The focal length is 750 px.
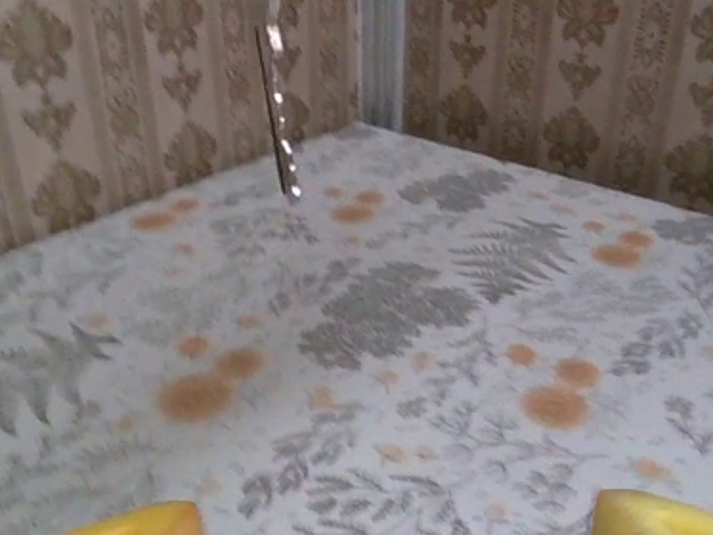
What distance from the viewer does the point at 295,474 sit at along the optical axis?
0.405 meters

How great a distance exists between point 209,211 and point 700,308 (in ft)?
1.424

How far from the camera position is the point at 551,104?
0.816 m

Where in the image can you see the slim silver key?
(278, 88)

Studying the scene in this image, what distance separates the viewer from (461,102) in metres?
0.895

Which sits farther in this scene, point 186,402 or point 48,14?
point 48,14

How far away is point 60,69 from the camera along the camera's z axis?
2.092 ft

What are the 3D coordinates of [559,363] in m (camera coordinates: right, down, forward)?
(0.134, 0.064, 0.488)

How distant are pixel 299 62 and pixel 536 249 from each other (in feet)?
1.244

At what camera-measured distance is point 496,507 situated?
38.1 cm

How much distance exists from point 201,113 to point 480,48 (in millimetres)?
327

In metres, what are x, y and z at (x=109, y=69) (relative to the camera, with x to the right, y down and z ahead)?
(-0.221, -0.178, 0.672)

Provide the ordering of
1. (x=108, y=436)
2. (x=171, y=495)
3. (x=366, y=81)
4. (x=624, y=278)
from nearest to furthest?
(x=171, y=495) → (x=108, y=436) → (x=624, y=278) → (x=366, y=81)

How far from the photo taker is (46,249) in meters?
0.639

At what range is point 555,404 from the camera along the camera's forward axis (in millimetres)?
452

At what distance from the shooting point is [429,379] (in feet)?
1.565

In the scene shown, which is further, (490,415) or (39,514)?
(490,415)

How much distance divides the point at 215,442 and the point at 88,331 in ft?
0.516
